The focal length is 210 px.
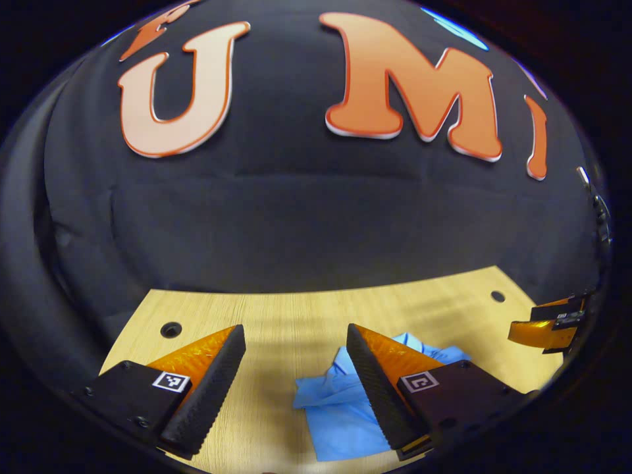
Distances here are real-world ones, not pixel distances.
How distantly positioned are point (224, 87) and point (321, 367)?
57.0 cm

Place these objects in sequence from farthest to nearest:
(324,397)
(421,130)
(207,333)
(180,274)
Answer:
(180,274) → (207,333) → (421,130) → (324,397)

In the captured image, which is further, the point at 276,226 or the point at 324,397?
the point at 276,226

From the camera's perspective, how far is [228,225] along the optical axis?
0.378m

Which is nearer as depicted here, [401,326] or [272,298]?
[401,326]

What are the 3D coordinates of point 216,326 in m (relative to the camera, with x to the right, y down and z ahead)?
(-0.212, 0.223, 0.384)

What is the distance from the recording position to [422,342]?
345 mm

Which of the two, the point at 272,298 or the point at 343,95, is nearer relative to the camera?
the point at 343,95

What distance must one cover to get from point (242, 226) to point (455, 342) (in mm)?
527

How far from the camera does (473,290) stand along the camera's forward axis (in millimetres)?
469

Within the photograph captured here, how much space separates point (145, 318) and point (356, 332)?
1.720 feet

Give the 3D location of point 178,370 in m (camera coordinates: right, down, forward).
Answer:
(-0.068, 0.078, 0.070)

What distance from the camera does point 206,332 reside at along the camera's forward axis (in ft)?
1.198

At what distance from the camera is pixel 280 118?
0.278m

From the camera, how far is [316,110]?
0.272 metres

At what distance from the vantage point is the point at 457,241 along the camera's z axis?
42.4cm

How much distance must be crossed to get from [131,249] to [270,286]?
1.282 feet

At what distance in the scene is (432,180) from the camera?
0.343 m

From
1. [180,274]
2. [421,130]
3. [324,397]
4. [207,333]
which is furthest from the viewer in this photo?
[180,274]

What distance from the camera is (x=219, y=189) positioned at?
13.33 inches

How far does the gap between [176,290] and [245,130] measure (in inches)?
19.20

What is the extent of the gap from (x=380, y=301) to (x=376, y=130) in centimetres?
41.6

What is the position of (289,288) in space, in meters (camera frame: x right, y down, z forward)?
(-0.059, 0.137, 0.475)
